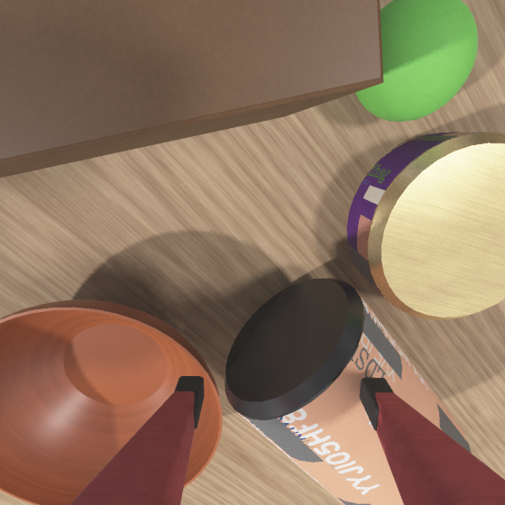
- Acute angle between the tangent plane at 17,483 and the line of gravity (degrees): 10
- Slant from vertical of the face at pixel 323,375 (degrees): 43
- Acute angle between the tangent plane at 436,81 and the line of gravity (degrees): 65
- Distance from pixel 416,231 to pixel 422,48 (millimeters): 66
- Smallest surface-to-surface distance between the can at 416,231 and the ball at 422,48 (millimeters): 11
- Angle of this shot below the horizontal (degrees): 69
